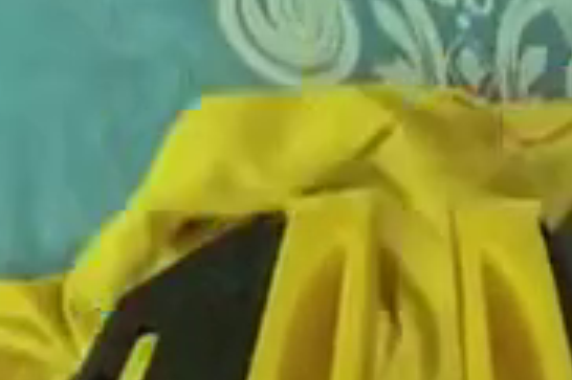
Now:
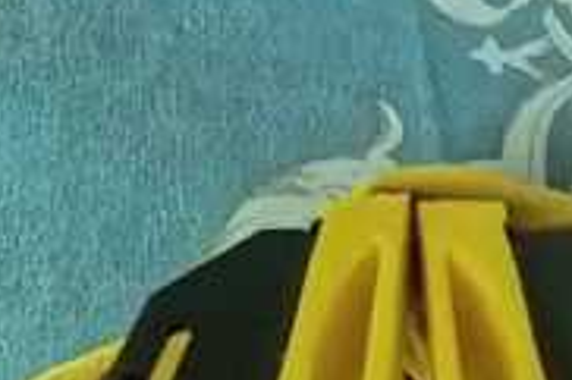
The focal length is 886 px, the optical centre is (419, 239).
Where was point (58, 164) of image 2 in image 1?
out of view
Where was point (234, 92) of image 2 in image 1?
out of view
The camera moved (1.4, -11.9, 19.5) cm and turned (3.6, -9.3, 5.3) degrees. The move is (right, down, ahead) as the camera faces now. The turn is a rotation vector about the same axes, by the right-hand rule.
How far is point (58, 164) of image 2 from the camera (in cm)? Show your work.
Match in image 1: out of view, so can't triangulate
Depth ≈ 21.8 cm
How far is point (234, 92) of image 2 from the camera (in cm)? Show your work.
Match in image 1: out of view, so can't triangulate
Depth ≈ 24.4 cm
